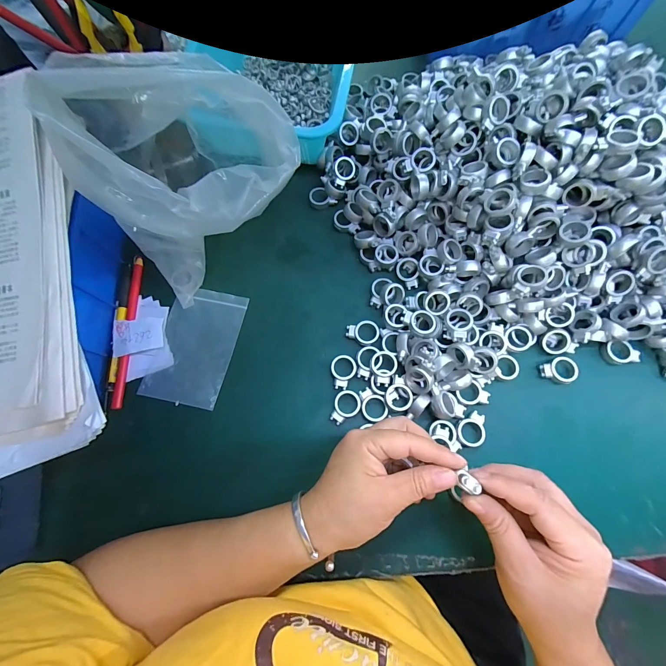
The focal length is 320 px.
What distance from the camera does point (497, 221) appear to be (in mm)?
320

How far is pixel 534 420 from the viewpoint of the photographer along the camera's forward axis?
1.040ft

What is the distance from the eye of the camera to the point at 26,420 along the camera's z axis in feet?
0.73

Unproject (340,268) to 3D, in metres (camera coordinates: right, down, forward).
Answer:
(0.009, -0.075, 0.372)

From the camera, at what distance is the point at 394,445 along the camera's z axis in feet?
0.76

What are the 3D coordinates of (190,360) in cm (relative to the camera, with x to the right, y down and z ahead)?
(-15.0, 2.9, 33.9)

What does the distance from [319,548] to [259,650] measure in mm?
59

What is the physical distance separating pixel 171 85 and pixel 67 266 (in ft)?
0.52

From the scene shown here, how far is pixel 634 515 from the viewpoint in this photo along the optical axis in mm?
288

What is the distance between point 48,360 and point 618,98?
0.52m

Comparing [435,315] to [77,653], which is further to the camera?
[435,315]

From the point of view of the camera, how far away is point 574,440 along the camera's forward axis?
31.2 centimetres

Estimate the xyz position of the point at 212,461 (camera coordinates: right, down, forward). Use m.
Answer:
(-0.118, 0.126, 0.315)

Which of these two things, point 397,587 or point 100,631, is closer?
point 100,631

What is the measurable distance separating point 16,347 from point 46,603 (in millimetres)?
164

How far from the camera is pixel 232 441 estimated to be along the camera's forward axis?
318 millimetres

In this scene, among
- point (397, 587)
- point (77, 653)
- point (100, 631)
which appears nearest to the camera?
point (77, 653)

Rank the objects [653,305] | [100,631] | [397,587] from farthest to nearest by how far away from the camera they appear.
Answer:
[653,305] > [397,587] > [100,631]

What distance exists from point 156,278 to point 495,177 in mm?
366

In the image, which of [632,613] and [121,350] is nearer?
[121,350]

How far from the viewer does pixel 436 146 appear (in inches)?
13.54

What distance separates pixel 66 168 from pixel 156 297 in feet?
0.48

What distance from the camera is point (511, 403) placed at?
319mm
